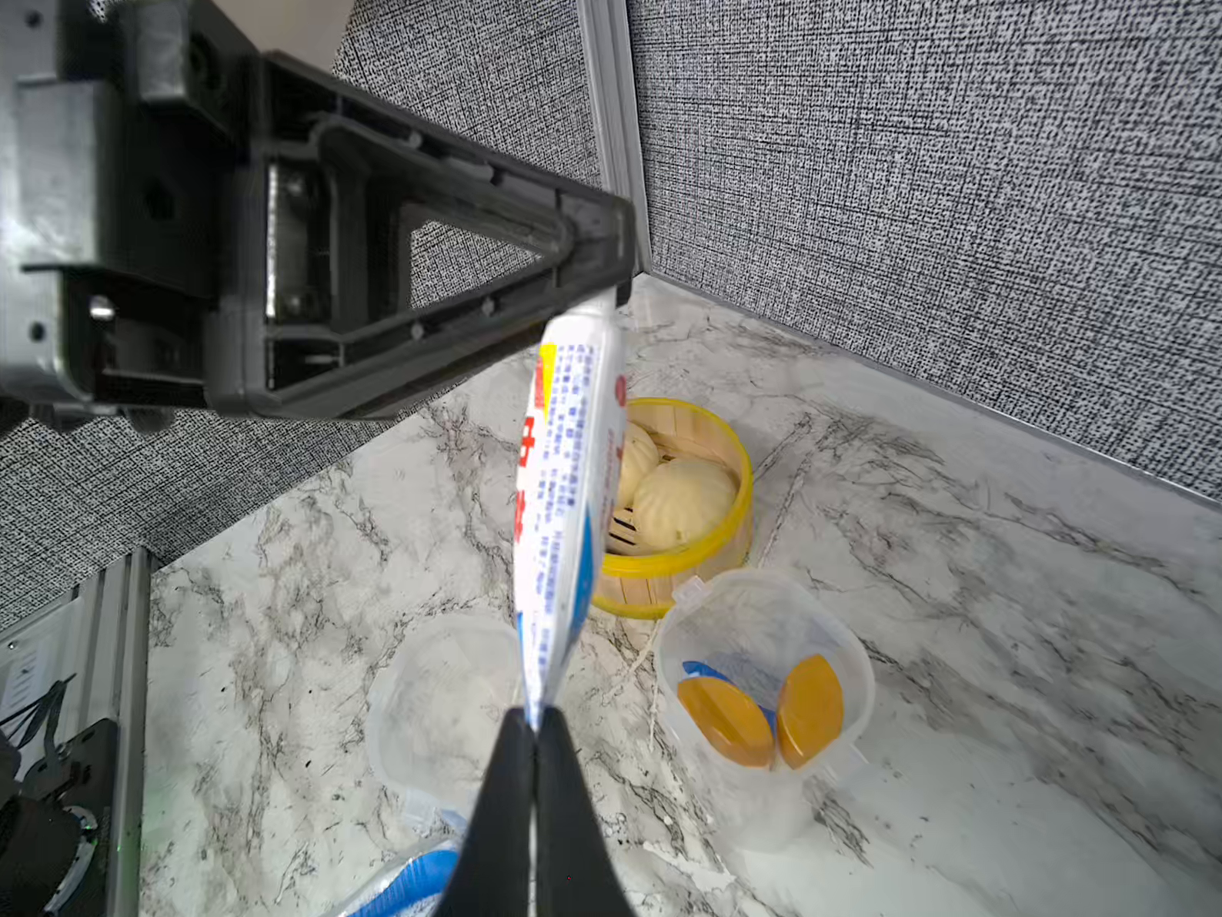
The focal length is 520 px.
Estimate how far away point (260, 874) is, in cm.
33.9
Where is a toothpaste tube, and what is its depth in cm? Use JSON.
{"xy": [577, 402], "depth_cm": 10.0}
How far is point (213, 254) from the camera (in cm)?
10.2
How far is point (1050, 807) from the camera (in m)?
0.263
